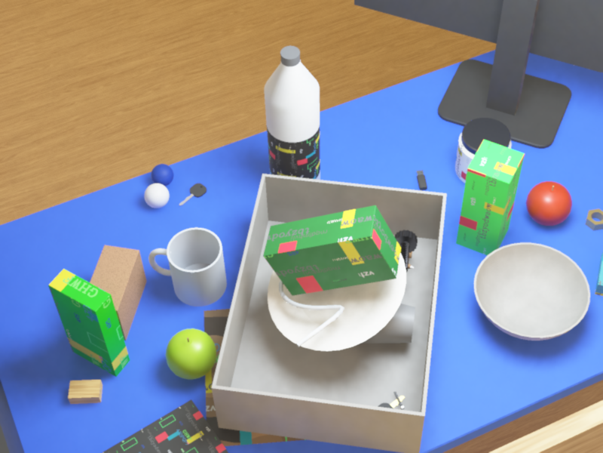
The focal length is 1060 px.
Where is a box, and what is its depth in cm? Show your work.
Pixel: (333, 251)
Edge pixels: (269, 263), (396, 240)
Apparent size = sqrt((396 - 269)**2 + (263 - 240)**2) = 129 px
Actual size ~ 19.1 cm
Distance = focal length * actual size / apparent size = 1060 * 19.1 / 129 = 156.9 cm
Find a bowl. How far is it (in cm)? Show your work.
Pixel: (531, 291)
Edge pixels: (475, 291), (589, 291)
Apparent size = 589 - 475 = 114 px
Actual size ~ 17.7 cm
Distance = focal length * actual size / apparent size = 1060 * 17.7 / 114 = 164.6 cm
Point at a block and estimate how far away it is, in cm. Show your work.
Pixel: (85, 391)
Edge pixels: (68, 391), (102, 391)
Apparent size = 102 - 68 = 34 px
Actual size ~ 5.1 cm
Distance = focal length * actual size / apparent size = 1060 * 5.1 / 34 = 159.0 cm
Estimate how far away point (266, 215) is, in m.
1.792
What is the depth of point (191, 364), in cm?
158.7
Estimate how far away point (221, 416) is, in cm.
155.5
